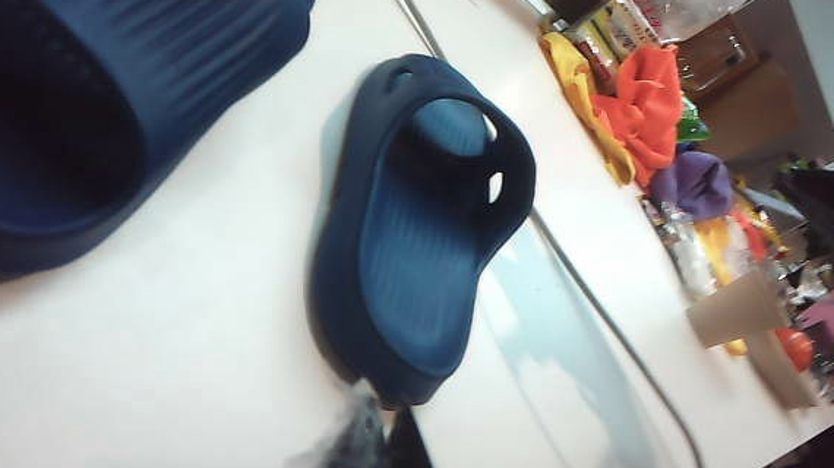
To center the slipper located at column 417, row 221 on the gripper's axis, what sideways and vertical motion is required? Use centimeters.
1.0 centimeters to the left, 12.8 centimeters down
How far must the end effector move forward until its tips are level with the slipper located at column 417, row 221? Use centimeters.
23.6 centimeters
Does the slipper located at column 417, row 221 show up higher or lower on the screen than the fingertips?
higher
